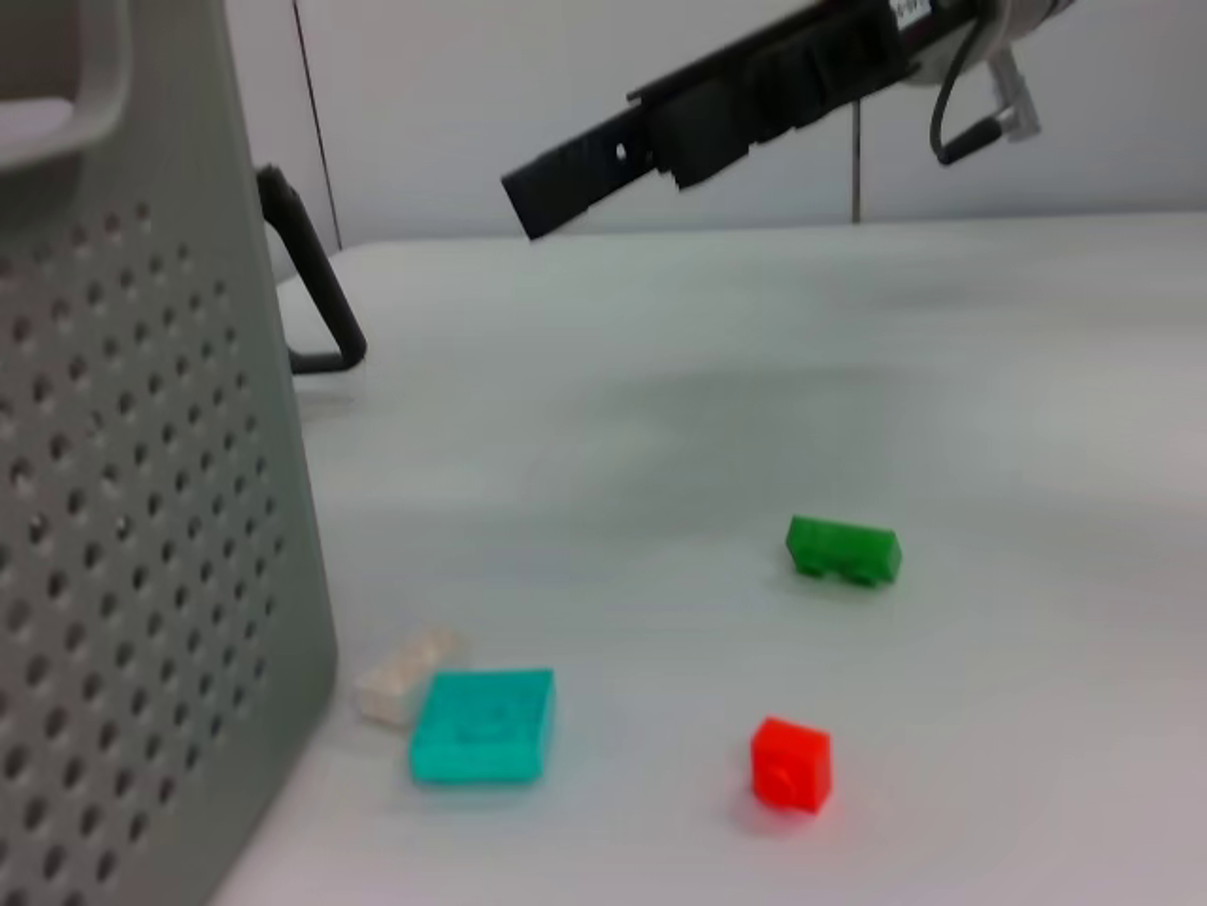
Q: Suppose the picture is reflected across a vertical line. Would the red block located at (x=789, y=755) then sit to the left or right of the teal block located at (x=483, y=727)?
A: Left
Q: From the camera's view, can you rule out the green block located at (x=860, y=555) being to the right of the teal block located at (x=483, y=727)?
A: No
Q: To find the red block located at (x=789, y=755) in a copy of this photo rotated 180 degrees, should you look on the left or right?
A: Left
